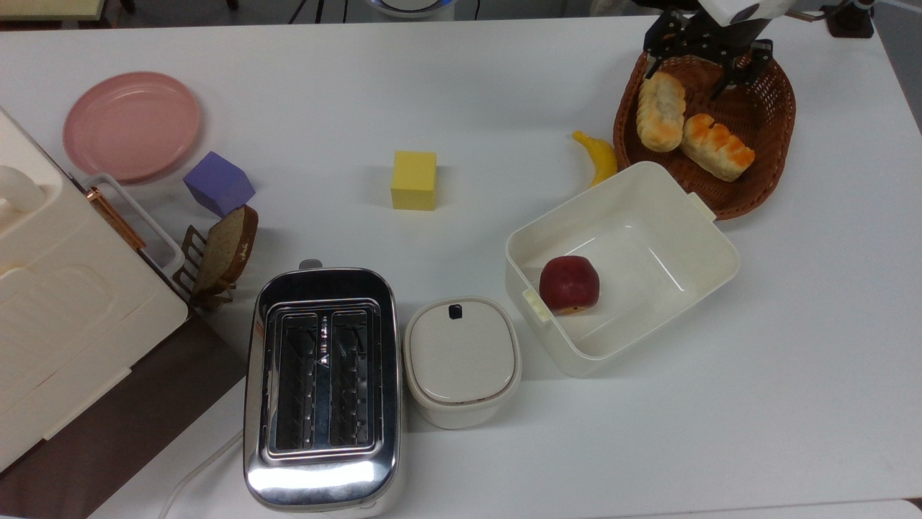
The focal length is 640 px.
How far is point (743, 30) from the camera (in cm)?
73.5
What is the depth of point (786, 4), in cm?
69.4
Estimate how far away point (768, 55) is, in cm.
78.5
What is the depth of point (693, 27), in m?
0.779
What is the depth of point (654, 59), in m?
0.841
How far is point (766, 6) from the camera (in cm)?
68.6
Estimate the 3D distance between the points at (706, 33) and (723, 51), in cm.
3.1
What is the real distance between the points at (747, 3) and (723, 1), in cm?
2.4
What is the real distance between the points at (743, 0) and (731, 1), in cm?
1.2
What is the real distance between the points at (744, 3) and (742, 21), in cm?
6.1
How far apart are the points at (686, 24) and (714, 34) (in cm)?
4.5
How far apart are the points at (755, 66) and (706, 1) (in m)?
0.165
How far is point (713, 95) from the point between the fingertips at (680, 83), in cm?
4.6
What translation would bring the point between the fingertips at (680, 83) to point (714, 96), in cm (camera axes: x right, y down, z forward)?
4.3, 2.0, -0.9
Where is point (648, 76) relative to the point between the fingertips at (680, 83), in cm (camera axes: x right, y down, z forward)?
-4.7, -0.7, -1.3
